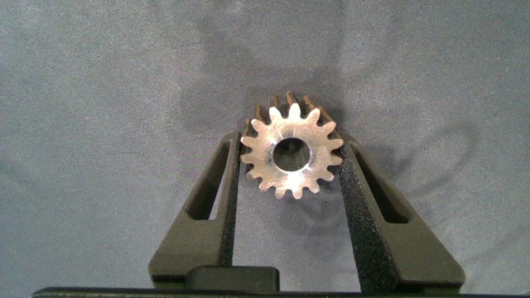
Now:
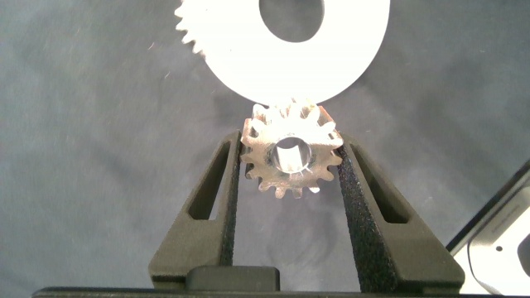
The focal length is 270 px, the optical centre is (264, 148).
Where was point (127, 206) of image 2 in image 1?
[183, 85]
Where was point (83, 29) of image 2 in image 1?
out of view
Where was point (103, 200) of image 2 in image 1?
[143, 65]
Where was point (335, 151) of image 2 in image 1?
on the gripper
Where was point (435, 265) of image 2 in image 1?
on the gripper
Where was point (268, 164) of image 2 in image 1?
moved
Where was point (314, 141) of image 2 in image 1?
moved
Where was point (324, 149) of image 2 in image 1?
moved
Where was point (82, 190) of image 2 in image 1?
[110, 38]
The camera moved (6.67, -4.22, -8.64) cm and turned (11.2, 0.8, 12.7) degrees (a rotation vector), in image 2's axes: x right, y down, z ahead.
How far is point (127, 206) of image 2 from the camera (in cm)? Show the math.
In image 1: (183, 85)
Lens distortion: small
Corrected for the turn = (183, 85) rotated by (-11.2, -0.8, -12.7) degrees = (175, 158)
Disparity in x = 175 - 127 = 48 px
Pixels from centre = 175 - 264 = -89 px
Depth = (focal length · move right - pixels from centre · move ahead) / disparity = (270 · 6.67 - (-89) · (-8.64)) / 48 = (1800.9 - 768.96) / 48 = 1031.94 / 48 = 21.5 cm
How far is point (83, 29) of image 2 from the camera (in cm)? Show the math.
In image 1: out of view, so can't triangulate
Depth ≈ 18.9 cm
